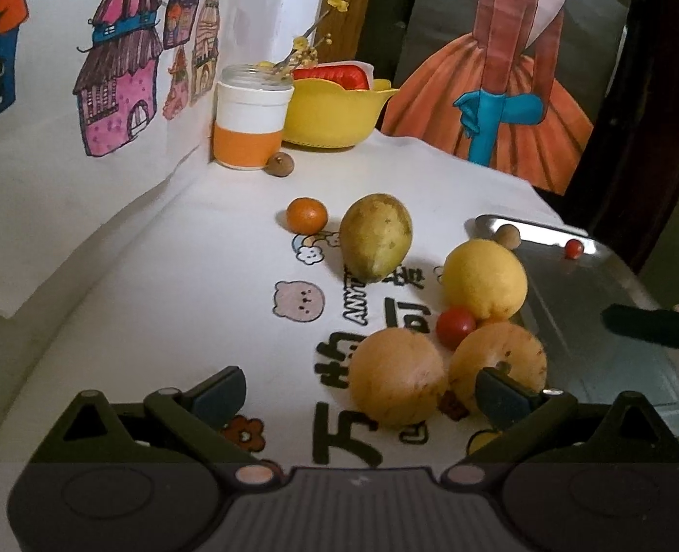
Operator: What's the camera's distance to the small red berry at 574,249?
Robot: Roughly 342 millimeters from the viewpoint.
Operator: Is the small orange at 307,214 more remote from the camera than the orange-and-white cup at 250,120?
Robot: No.
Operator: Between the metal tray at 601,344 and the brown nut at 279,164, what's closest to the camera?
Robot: The metal tray is the nearer one.
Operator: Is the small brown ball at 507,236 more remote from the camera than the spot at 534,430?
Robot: Yes.
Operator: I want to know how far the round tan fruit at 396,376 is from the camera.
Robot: I'd say 146 millimeters.
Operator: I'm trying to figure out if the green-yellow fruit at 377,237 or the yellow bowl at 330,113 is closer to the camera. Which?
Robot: The green-yellow fruit.
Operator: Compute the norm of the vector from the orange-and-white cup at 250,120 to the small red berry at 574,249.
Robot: approx 376 millimeters
